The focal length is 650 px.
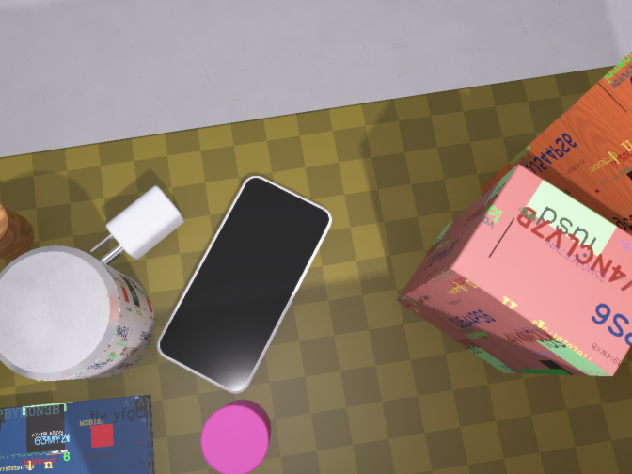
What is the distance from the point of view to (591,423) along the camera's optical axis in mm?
460

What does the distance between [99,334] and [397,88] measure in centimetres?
113.4

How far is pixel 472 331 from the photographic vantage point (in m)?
0.407

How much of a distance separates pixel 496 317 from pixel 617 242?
0.069 metres

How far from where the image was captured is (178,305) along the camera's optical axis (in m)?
0.454

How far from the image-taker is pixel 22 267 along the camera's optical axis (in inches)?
13.87

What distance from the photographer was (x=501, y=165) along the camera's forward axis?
19.42 inches

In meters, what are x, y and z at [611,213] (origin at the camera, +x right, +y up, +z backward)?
(0.164, 0.013, -0.371)

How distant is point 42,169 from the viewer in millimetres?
476

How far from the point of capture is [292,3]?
141.1cm

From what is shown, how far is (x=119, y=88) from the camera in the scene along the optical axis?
135.4 centimetres

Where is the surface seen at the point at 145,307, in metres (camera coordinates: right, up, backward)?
(-0.113, -0.046, -0.427)

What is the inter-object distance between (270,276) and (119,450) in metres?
0.153

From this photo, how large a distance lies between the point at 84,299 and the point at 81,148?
0.562 feet

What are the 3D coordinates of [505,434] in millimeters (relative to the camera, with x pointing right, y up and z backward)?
(130, -135, -456)

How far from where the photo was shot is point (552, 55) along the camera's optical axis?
1.414m
